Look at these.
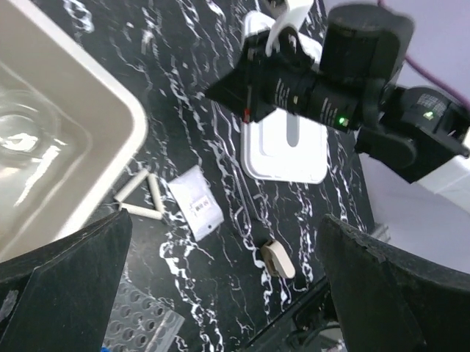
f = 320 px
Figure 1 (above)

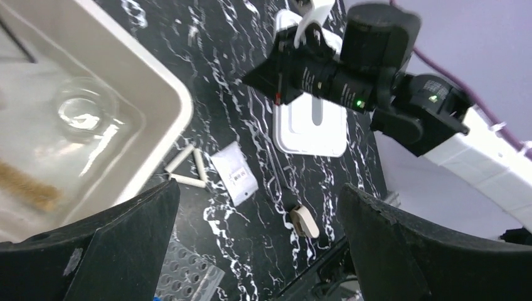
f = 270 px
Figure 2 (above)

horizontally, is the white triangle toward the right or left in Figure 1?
Left.
